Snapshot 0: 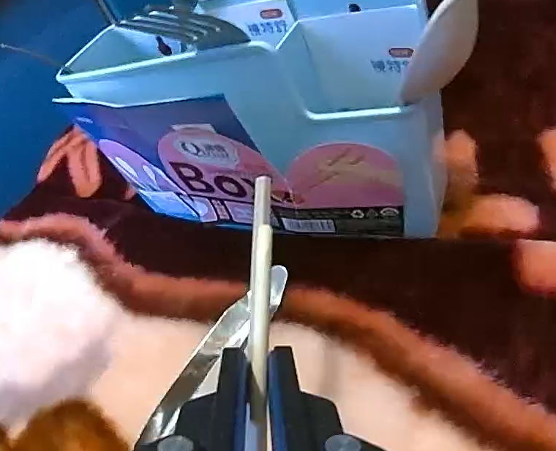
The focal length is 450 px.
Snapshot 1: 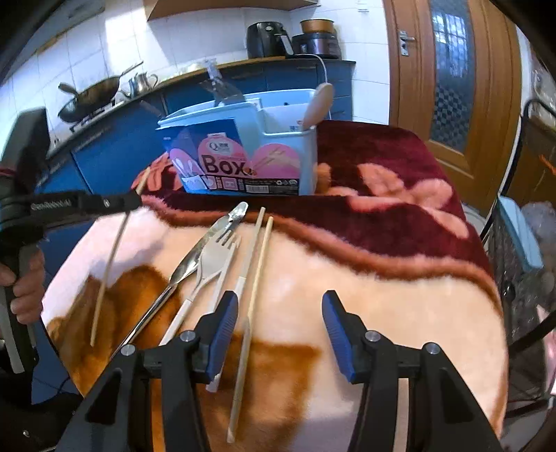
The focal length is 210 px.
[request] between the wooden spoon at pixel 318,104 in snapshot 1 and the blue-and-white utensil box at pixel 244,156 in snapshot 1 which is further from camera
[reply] blue-and-white utensil box
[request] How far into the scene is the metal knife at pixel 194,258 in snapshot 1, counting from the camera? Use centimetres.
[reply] 18.3
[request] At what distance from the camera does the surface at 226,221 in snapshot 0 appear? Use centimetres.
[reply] 24.8
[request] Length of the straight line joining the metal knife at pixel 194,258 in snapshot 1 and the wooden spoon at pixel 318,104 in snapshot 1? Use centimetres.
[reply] 17.1
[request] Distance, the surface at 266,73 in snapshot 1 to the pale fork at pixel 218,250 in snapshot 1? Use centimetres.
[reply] 94.4
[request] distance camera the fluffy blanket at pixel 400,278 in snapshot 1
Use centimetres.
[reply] 14.4
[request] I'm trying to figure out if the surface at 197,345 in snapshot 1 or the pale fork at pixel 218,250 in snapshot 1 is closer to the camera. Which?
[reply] surface at 197,345 in snapshot 1
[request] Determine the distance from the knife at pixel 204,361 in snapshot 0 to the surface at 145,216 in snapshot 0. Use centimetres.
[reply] 12.8
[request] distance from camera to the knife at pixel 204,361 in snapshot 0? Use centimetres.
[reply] 19.6
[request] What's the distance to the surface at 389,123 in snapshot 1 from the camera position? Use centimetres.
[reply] 113.8
